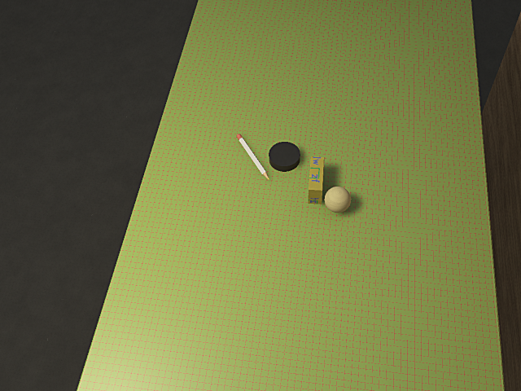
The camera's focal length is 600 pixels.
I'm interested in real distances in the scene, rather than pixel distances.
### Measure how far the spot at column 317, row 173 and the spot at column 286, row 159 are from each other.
approx. 7.6 centimetres

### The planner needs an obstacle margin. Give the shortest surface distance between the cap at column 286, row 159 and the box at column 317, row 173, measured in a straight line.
approx. 2.4 centimetres

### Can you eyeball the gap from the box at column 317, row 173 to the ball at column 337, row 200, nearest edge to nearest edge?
approx. 0.5 centimetres

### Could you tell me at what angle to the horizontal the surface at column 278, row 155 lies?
approx. 0°

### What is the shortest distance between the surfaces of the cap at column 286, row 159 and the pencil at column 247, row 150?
approx. 1.5 centimetres

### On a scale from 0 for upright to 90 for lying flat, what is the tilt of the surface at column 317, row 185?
approx. 89°

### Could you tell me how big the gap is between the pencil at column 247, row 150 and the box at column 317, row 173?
approx. 6.9 centimetres

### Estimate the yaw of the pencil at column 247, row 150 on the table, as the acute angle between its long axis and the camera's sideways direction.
approx. 62°

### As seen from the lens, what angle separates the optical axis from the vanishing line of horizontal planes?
approx. 55°

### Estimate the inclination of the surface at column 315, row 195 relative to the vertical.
approx. 0°

